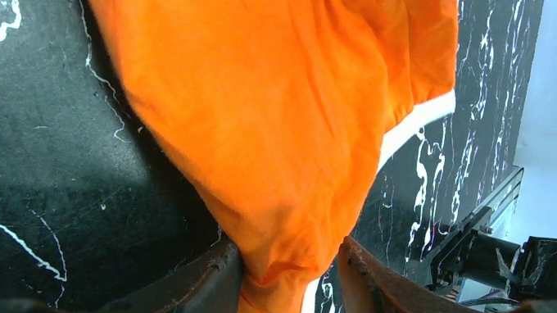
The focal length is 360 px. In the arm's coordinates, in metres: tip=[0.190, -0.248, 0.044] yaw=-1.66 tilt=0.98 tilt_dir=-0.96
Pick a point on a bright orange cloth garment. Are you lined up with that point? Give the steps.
Bright orange cloth garment: pixel (271, 85)
Where the gripper would land if lowered straight down: (289, 242)
Error right in the picture ≈ -0.003 m
Error up in the picture ≈ 0.063 m
Picture right, in the arm's axes = (cos(yaw), sin(yaw)) = (cos(-1.66), sin(-1.66)) = (-0.089, -0.996)
Picture up, in the arm's axes = (-sin(yaw), cos(yaw)) = (0.996, -0.089)
Move = error right · picture right + error up · picture up = -0.003 · (-0.089, -0.996) + 0.063 · (0.996, -0.089) = (0.063, -0.003) m
New position = tip + move = (0.190, -0.248) + (0.063, -0.003) = (0.253, -0.251) m
Length of the move = √(0.063² + (-0.003)²) = 0.063 m
Lined up (within 0.02 m)? 0.063 ≥ 0.02, so no
